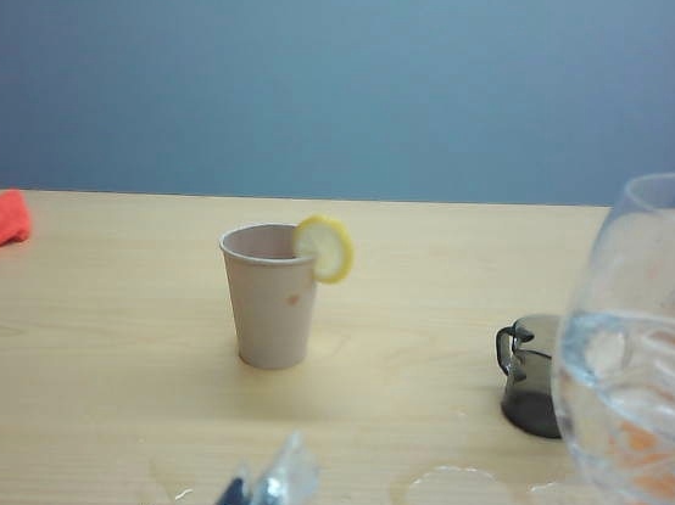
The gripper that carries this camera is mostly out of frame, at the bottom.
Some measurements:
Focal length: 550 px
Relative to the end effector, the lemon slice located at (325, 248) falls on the right.
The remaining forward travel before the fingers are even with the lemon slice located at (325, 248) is twenty-seven centimetres.
